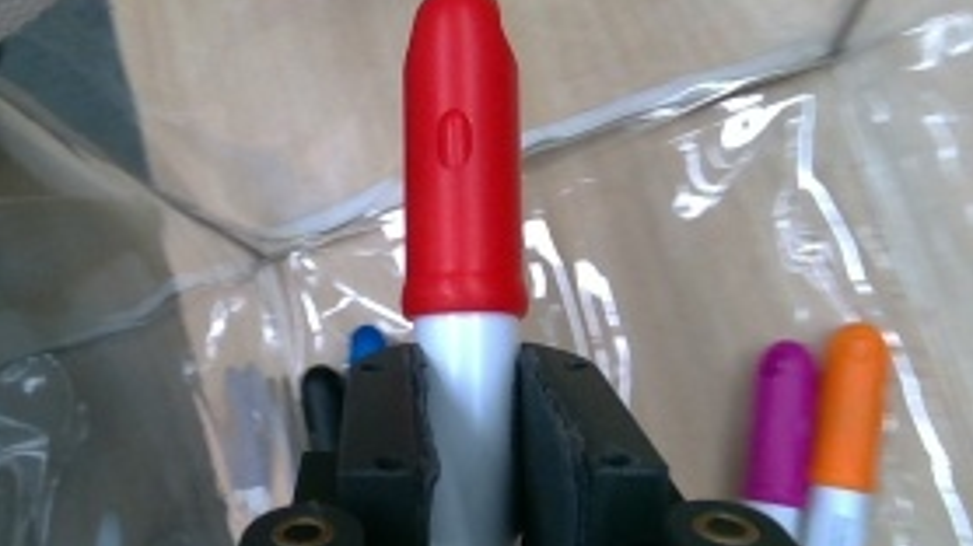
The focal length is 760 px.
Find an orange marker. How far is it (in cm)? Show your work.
Position in the image: (852, 383)
Edge pixels: (812, 456), (878, 464)
Apparent span = √((878 − 812)² + (464 − 456)²) = 66 px
Physical span ≈ 1.7 cm
Distance from the camera = focal length × physical span ÷ apparent span = 760 × 1.7 ÷ 66 = 19.6 cm
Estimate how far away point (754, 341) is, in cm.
23.1
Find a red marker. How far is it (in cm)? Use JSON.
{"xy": [460, 124], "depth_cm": 10.5}
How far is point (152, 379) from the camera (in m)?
0.278
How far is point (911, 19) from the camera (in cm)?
23.2
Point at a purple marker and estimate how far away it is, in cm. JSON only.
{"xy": [775, 484], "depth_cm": 20.9}
